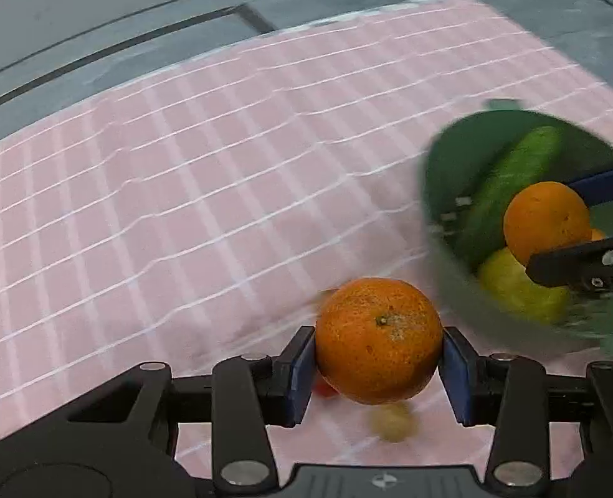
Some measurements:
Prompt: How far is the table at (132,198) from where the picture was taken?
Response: 38.4 centimeters.

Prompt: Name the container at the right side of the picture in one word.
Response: Bowl

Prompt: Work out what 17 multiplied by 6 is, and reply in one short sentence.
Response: 17 multiplied by 6 is 102.

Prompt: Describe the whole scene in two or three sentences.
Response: A black gripper holds an orange fruit above a table covered with a pink and white checked cloth. On the right, a green bowl holds something long and green and something round and yellow, with another orange fruit held over it by a dark gripper. A few small, blurry red and yellowish items lie on the cloth behind the nearer orange.

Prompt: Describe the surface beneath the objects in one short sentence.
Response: It is a pink cloth with a grid of white lines.

